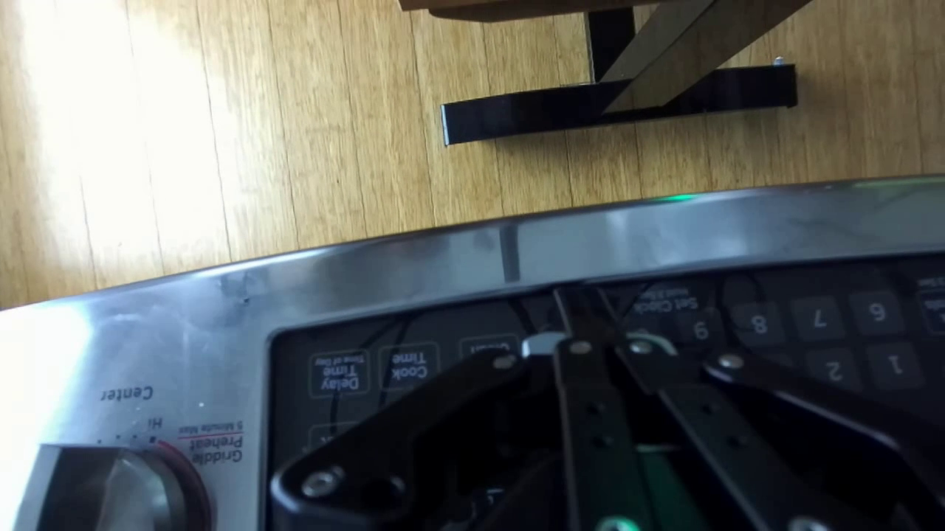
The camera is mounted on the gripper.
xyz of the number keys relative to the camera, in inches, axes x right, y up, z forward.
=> (4.4, -0.6, 6.9)
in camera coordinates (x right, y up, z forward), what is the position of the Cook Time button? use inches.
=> (-0.8, -1.3, 6.8)
